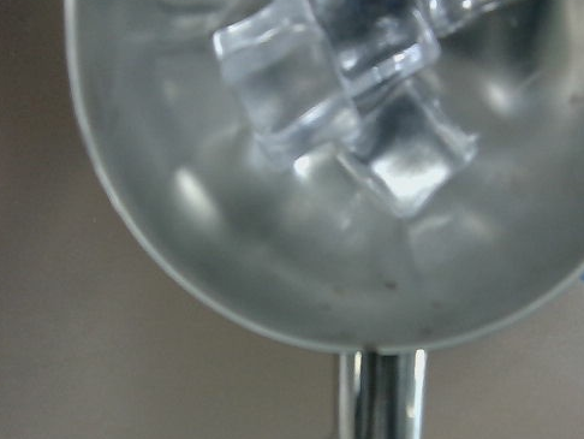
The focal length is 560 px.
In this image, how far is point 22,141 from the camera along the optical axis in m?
0.269

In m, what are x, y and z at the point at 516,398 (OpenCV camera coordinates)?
(0.192, 0.154, 0.464)

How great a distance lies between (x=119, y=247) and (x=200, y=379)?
0.117 metres

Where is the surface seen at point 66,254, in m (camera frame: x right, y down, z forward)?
(-0.121, 0.019, 0.305)

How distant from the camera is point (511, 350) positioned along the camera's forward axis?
430 millimetres

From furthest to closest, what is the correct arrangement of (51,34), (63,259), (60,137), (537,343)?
(537,343)
(63,259)
(60,137)
(51,34)

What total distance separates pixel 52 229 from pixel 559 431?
0.472m

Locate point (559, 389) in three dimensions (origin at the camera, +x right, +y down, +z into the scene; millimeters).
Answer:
(233, 148, 471)

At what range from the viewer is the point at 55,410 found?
1.183ft

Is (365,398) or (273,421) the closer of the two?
(365,398)

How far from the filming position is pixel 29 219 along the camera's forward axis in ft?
0.953

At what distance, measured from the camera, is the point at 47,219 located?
11.52 inches

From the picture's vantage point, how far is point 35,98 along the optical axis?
26.1 centimetres

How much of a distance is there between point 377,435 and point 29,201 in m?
0.232

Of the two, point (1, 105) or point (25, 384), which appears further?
point (25, 384)

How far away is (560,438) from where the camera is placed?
0.513 meters

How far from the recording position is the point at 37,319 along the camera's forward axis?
0.322 metres

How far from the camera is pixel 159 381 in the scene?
367 millimetres

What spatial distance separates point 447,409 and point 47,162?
0.355 m

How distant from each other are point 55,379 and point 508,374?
33.8 cm

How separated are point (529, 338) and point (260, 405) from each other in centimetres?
21.5

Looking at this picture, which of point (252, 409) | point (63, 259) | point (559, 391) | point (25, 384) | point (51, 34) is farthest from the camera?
point (559, 391)

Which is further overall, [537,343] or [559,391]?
[559,391]
